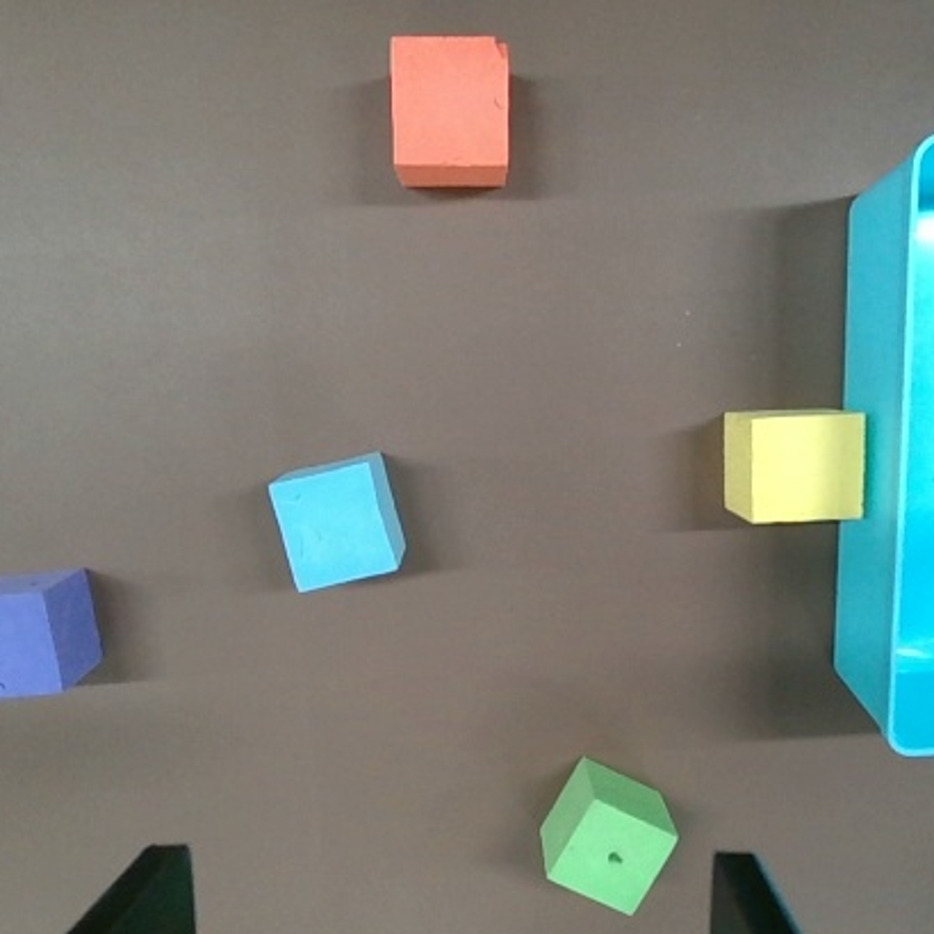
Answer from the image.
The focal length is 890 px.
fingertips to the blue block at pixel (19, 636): 0.419 m
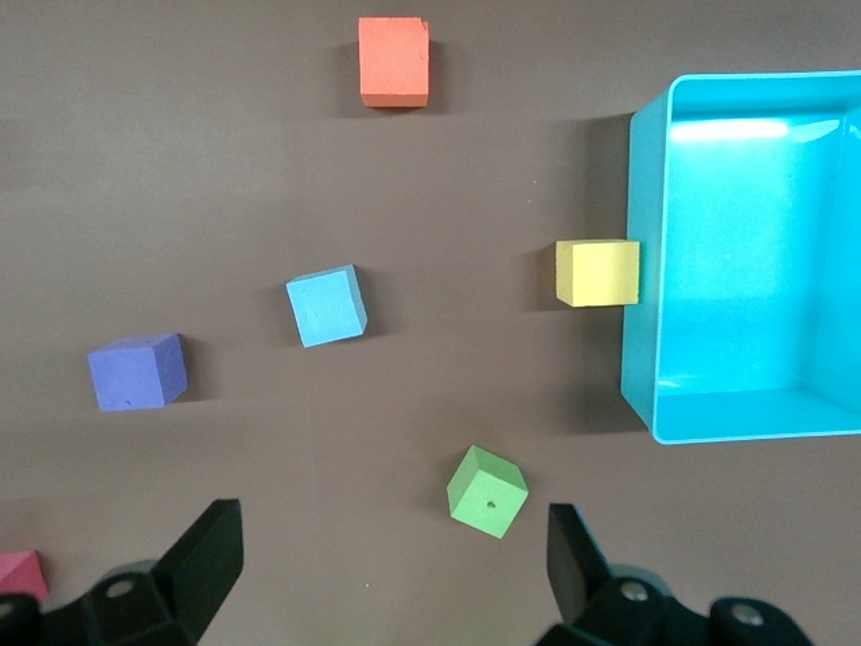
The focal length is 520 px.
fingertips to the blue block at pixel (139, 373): 0.418 m
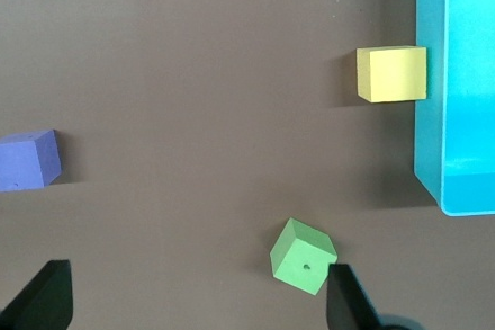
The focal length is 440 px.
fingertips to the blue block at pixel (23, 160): 0.426 m
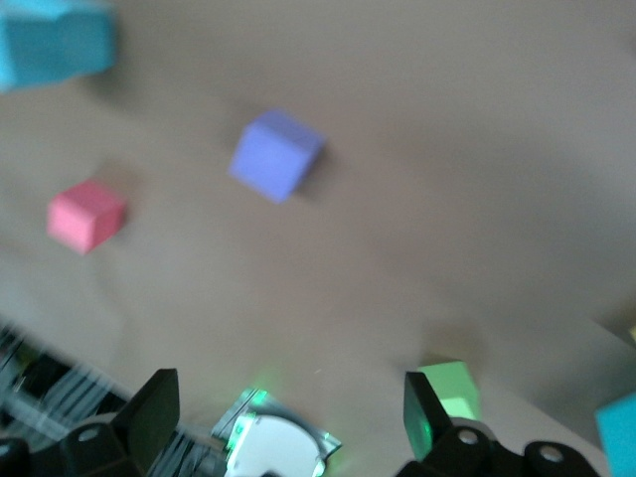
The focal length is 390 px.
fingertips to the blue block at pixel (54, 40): 0.406 m
